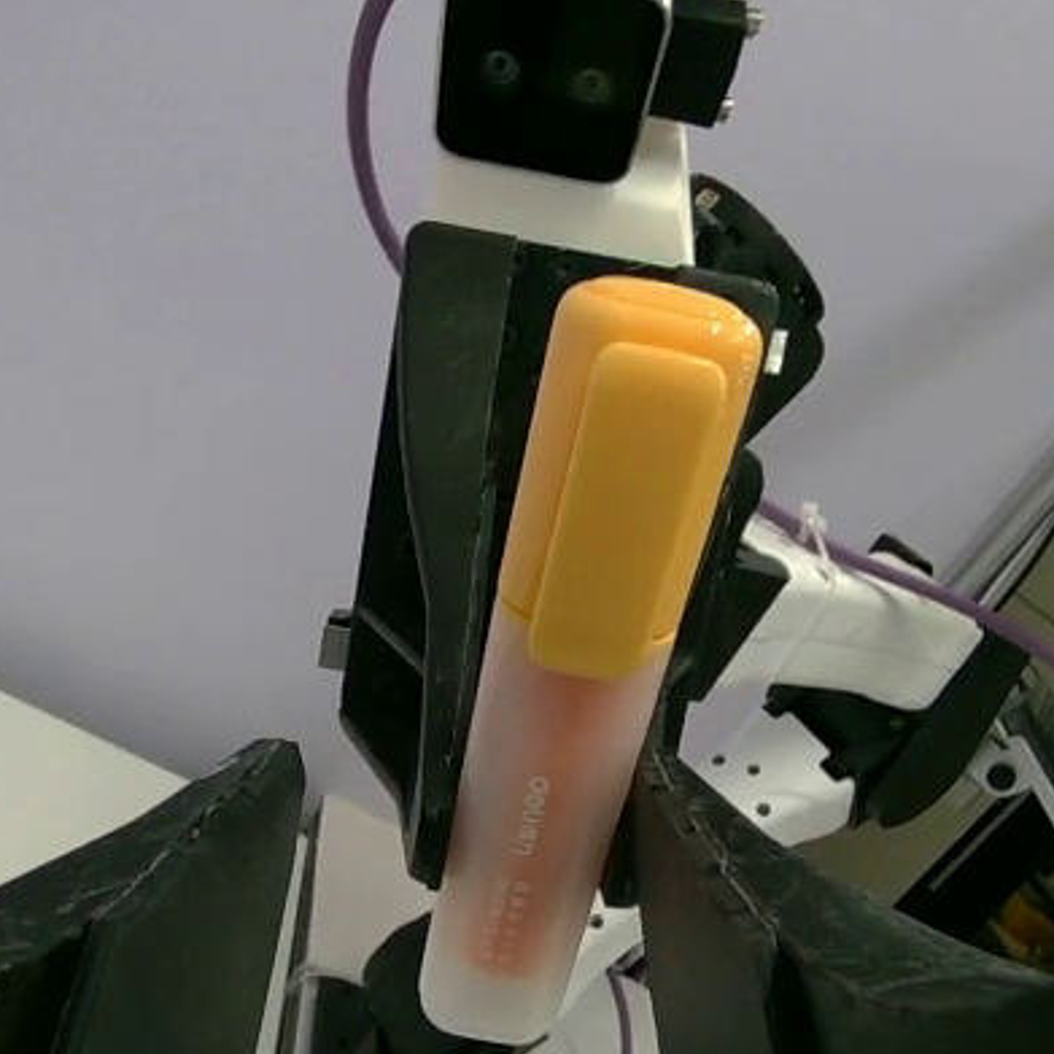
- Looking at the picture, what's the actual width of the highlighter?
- approximately 0.023 m
